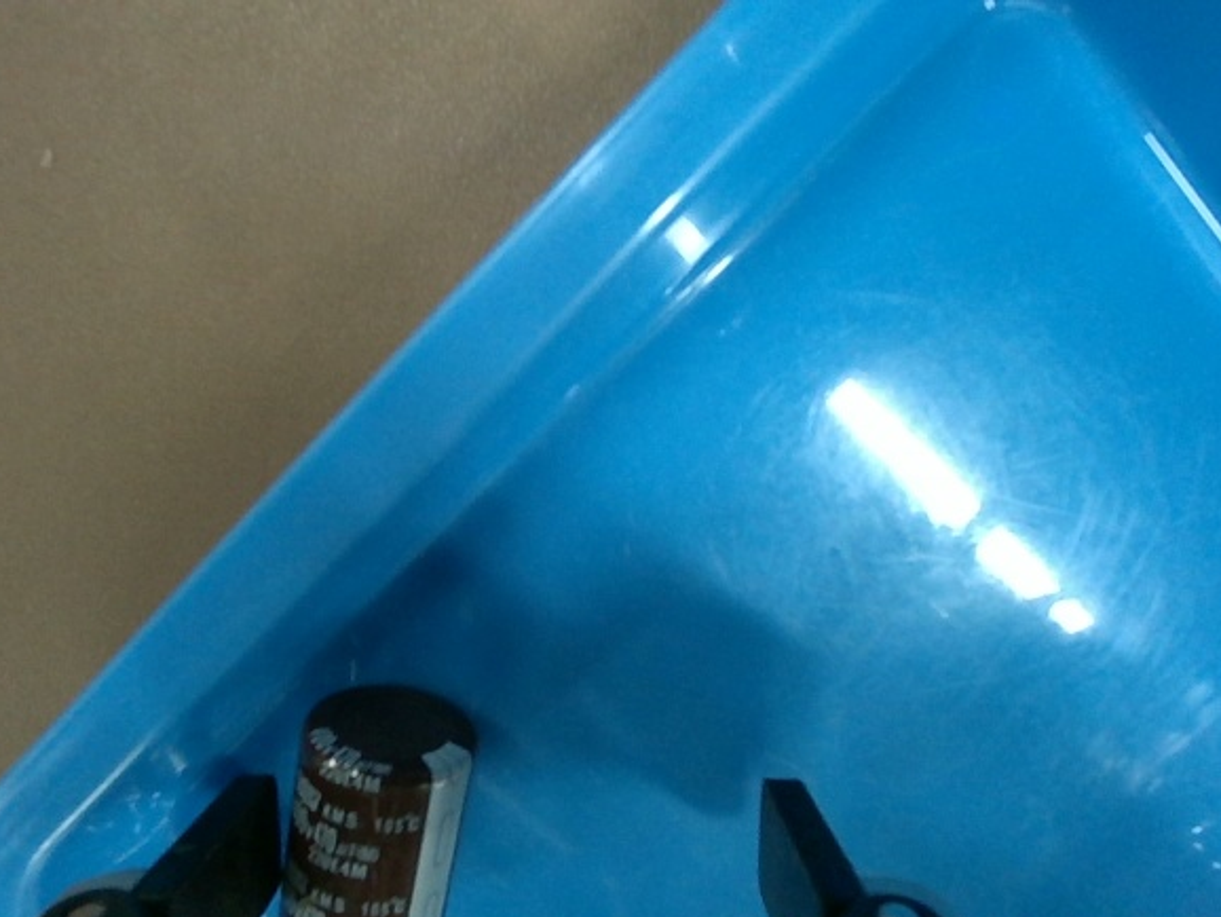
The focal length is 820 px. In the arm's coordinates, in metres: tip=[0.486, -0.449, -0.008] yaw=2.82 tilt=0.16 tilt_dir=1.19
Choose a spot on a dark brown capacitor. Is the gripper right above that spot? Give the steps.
Dark brown capacitor: pixel (372, 844)
Spot straight below the gripper: (519, 825)
Error right in the image ~ -0.021 m
Error up in the image ~ 0.017 m, ignoring height (the point only appears below the landing spot because of the viewpoint)
Image right, in the arm's axes = (cos(yaw), sin(yaw)) = (cos(2.82), sin(2.82)) = (-0.949, 0.316)
Image up, in the arm's axes = (-sin(yaw), cos(yaw)) = (-0.316, -0.949)
Move = error right * image right + error up * image up = -0.021 * (-0.949, 0.316) + 0.017 * (-0.316, -0.949) = (0.015, -0.023) m
Target = tip + move = (0.486, -0.449) + (0.015, -0.023) = (0.501, -0.472) m
Length of the move = sqrt(0.015**2 + (-0.023)**2) = 0.027 m
Lined up (within 0.02 m)? 0.027 >= 0.02, so no
